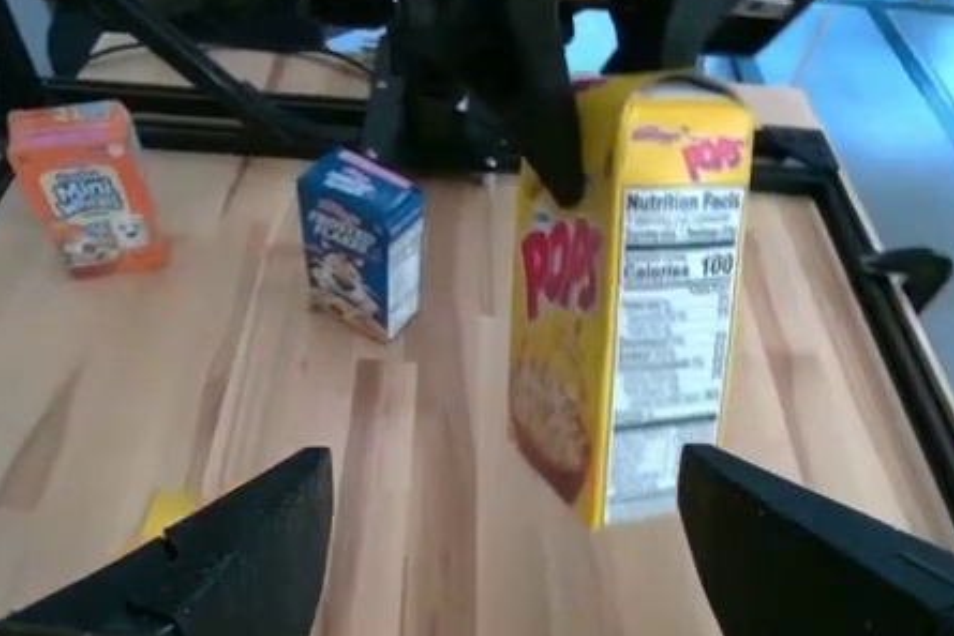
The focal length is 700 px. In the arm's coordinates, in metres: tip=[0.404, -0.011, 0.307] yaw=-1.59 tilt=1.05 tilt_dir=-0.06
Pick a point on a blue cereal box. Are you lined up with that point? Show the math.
Blue cereal box: at (361, 204)
Where the gripper would land if lowered straight down: below the image
Error right in the image ≈ -0.053 m
Error up in the image ≈ 0.290 m
Image right, in the arm's axes = (cos(yaw), sin(yaw)) = (cos(-1.59), sin(-1.59)) = (-0.019, -1.000)
Image up, in the arm's axes = (-sin(yaw), cos(yaw)) = (1.000, -0.019)
Move = error right × image right + error up × image up = -0.053 × (-0.019, -1.000) + 0.290 × (1.000, -0.019) = (0.291, 0.047) m
Target = tip + move = (0.404, -0.011) + (0.291, 0.047) = (0.695, 0.036) m
Length of the move = √(0.291² + 0.047²) = 0.295 m
Lined up (within 0.02 m)? 0.295 ≥ 0.02, so no
